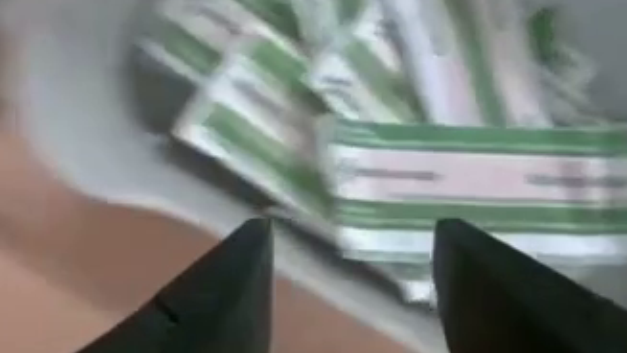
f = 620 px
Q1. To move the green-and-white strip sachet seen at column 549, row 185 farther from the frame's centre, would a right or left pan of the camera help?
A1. left

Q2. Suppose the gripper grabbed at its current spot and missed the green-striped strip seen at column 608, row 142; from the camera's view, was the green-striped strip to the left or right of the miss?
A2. right

